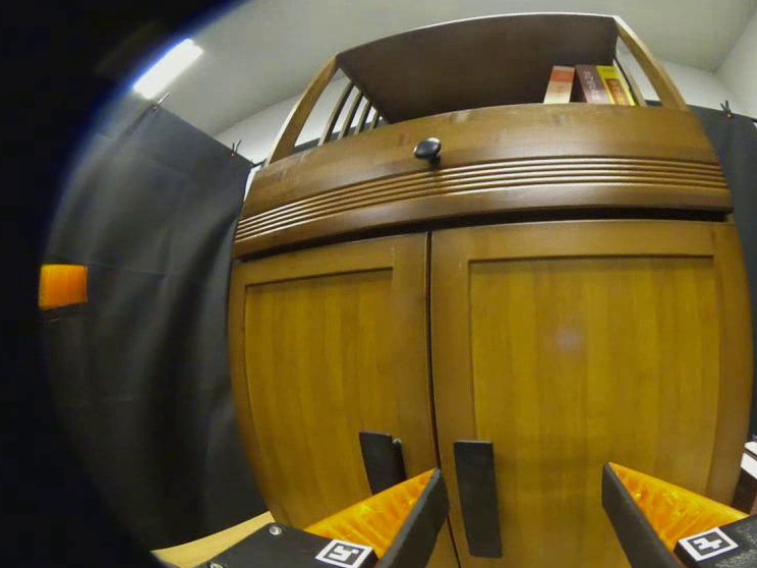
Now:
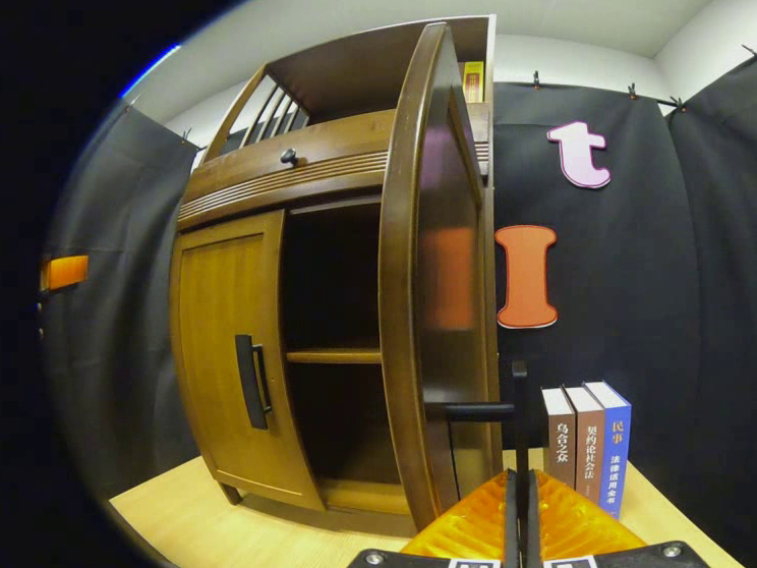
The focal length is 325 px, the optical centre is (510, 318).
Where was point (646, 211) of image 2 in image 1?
out of view
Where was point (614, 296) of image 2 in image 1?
hidden
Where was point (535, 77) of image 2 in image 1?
hidden
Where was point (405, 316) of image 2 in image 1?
moved
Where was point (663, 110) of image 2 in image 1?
out of view
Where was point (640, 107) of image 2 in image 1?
[739, 126]
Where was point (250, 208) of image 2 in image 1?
[365, 227]
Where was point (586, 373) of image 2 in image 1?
hidden
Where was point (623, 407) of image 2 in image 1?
out of view
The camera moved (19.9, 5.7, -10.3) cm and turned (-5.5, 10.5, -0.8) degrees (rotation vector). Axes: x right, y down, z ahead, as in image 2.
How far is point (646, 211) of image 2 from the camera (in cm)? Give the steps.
Same point in image 1: out of view, so can't triangulate
Depth ~ 92.0 cm
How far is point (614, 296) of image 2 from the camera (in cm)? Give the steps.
Same point in image 1: hidden, so can't triangulate
Depth ~ 92.2 cm
